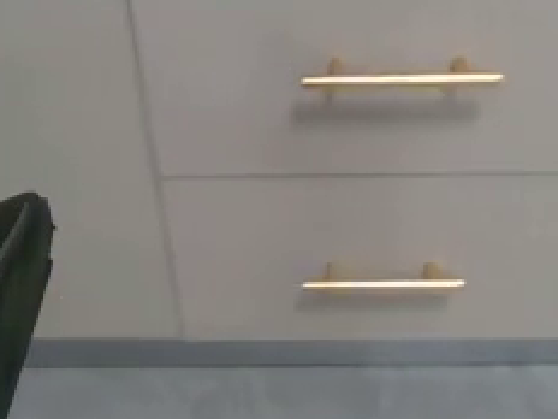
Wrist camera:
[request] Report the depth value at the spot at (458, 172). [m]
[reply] ~0.744 metres.
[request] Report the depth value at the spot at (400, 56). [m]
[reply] ~0.656 metres.
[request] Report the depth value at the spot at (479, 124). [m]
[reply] ~0.703 metres.
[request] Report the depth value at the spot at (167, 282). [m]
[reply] ~0.842 metres.
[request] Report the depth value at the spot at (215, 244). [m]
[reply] ~0.800 metres.
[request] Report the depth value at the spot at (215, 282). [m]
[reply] ~0.842 metres.
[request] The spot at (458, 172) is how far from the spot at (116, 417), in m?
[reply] ~0.447 metres.
